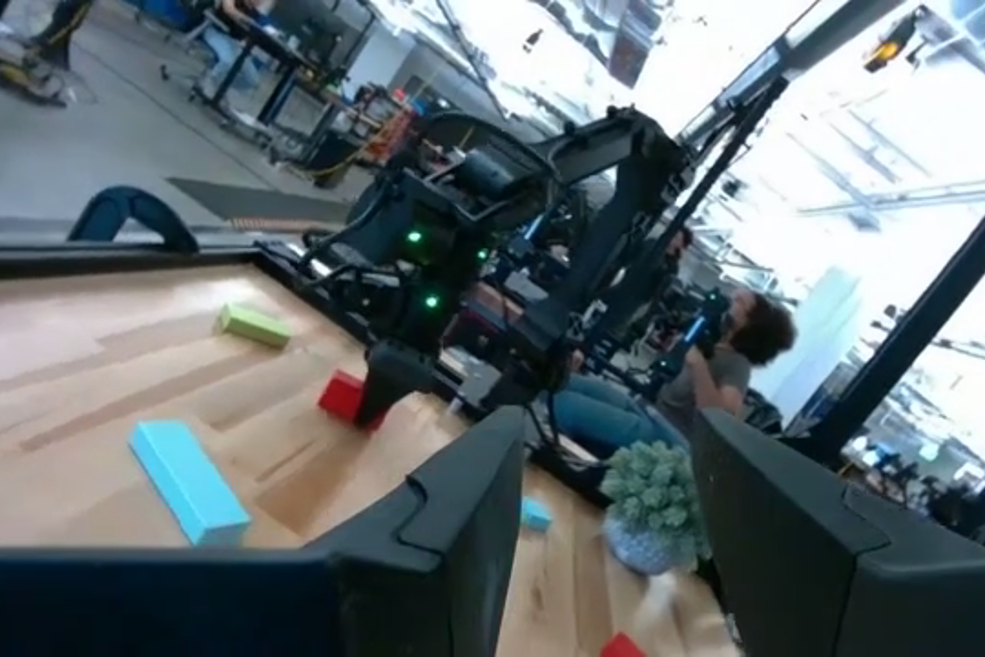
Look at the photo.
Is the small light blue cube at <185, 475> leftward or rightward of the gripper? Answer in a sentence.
From the hand's current position, the small light blue cube at <185, 475> is to the left.

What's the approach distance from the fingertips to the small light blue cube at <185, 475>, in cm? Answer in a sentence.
The forward offset of the small light blue cube at <185, 475> from the gripper's fingertips along the tool axis is 19.5 cm.

